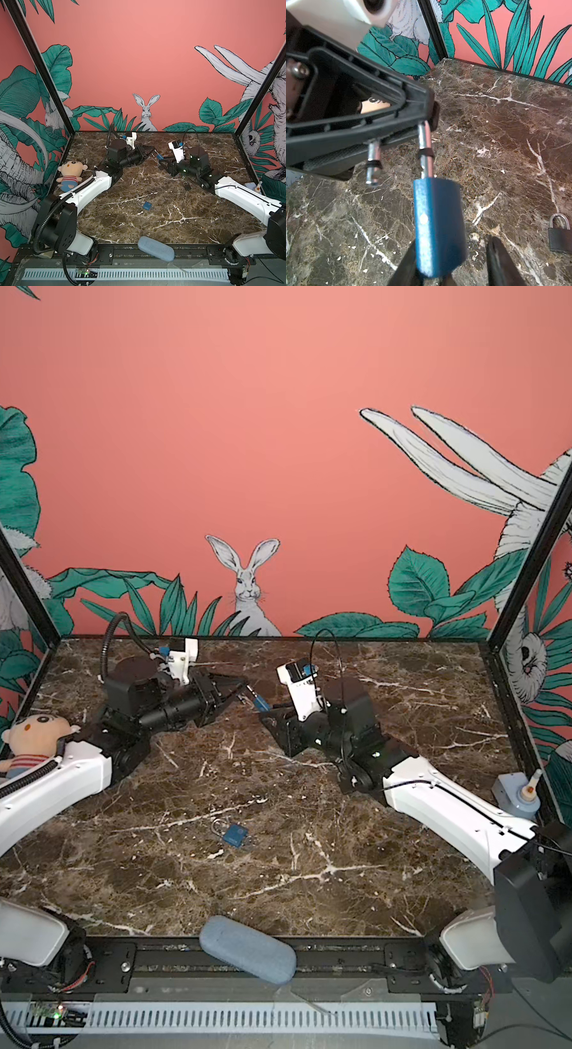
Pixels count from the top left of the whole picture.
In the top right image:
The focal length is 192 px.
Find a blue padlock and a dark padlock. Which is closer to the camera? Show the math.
Blue padlock: at (437, 227), depth ≈ 7.4 cm
Dark padlock: at (561, 238), depth ≈ 26.6 cm
Compare the depths: 7.4 < 26.6
Answer: blue padlock
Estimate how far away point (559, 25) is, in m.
0.417
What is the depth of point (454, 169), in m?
0.406
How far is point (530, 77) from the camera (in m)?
0.518
